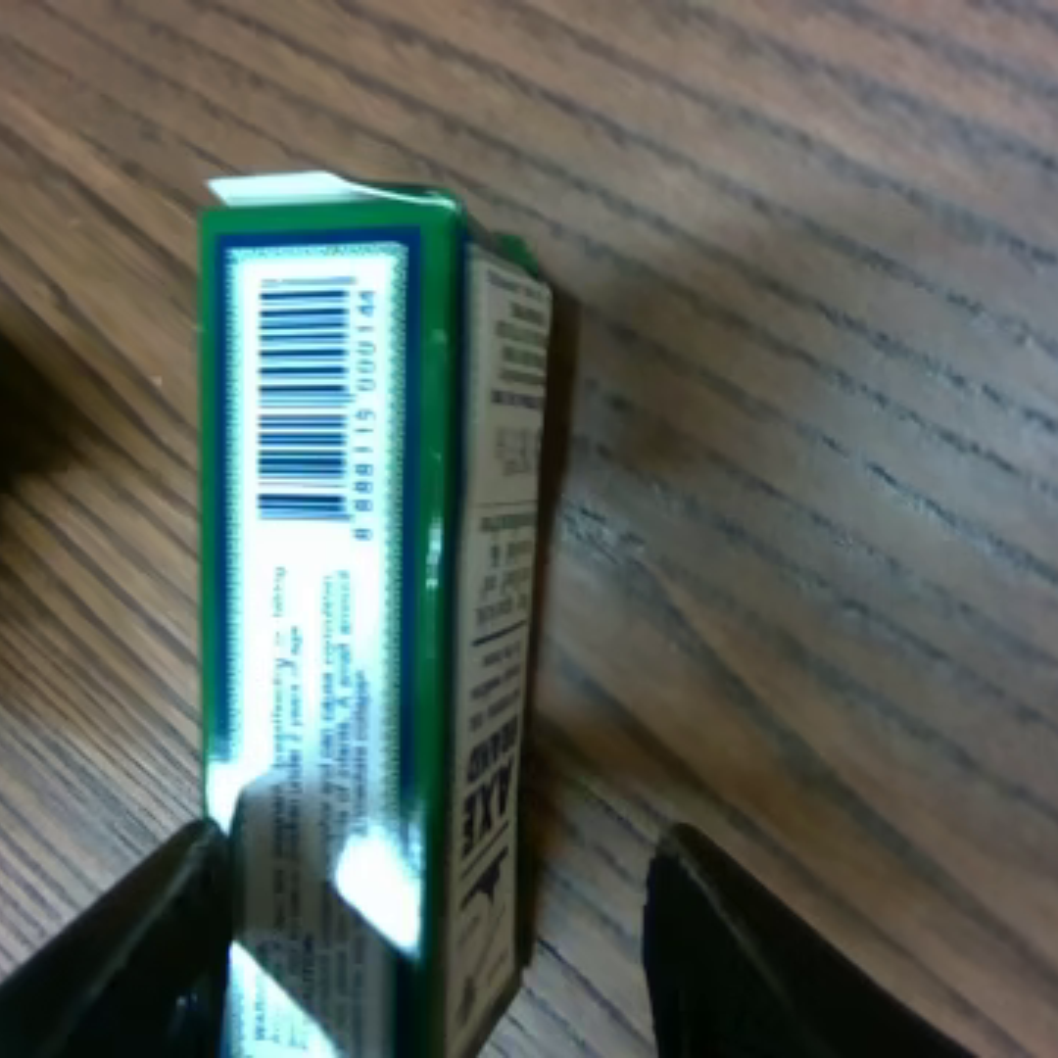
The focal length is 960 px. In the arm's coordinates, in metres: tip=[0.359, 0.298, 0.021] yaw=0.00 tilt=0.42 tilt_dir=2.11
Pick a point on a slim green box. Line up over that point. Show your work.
Slim green box: at (374, 310)
Spot straight below the gripper: (433, 874)
Error right in the picture ≈ -0.005 m
Error up in the picture ≈ 0.055 m
Picture right, in the arm's axes = (cos(yaw), sin(yaw)) = (cos(0.00), sin(0.00)) = (1.000, 0.000)
Picture up, in the arm's axes = (-sin(yaw), cos(yaw)) = (0.000, 1.000)
Move = error right × picture right + error up × picture up = -0.005 × (1.000, 0.000) + 0.055 × (0.000, 1.000) = (-0.005, 0.055) m
New position = tip + move = (0.359, 0.298) + (-0.005, 0.055) = (0.354, 0.353) m
Distance to move = √((-0.005)² + 0.055²) = 0.055 m
Lined up already (within 0.02 m)? 0.055 ≥ 0.02, so no
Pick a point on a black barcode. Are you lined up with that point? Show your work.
Black barcode: at (304, 307)
Spot straight below the gripper: (433, 874)
Error right in the picture ≈ -0.012 m
Error up in the picture ≈ 0.055 m
Picture right, in the arm's axes = (cos(yaw), sin(yaw)) = (cos(0.00), sin(0.00)) = (1.000, 0.000)
Picture up, in the arm's axes = (-sin(yaw), cos(yaw)) = (0.000, 1.000)
Move = error right × picture right + error up × picture up = -0.012 × (1.000, 0.000) + 0.055 × (0.000, 1.000) = (-0.012, 0.055) m
New position = tip + move = (0.359, 0.298) + (-0.012, 0.055) = (0.347, 0.353) m
Distance to move = √((-0.012)² + 0.055²) = 0.056 m
Lined up (within 0.02 m)? 0.056 ≥ 0.02, so no
